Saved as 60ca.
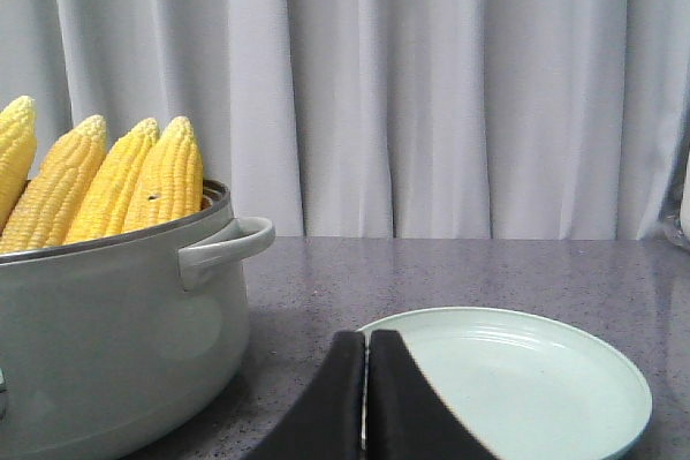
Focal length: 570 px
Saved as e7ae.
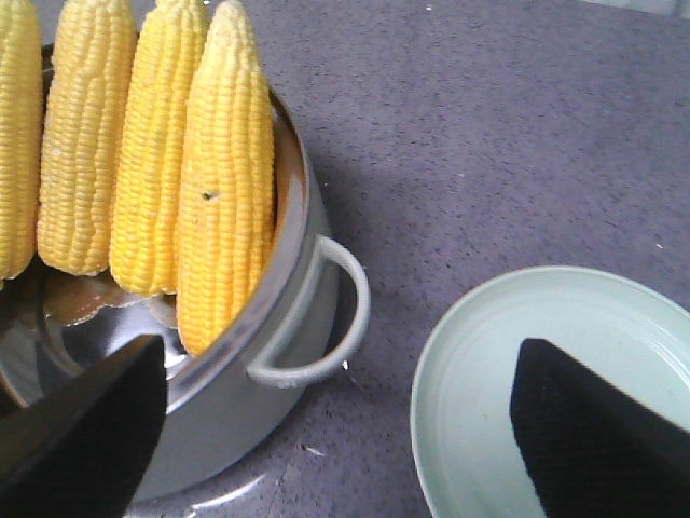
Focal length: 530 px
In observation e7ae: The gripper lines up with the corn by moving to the left.
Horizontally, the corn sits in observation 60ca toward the left.
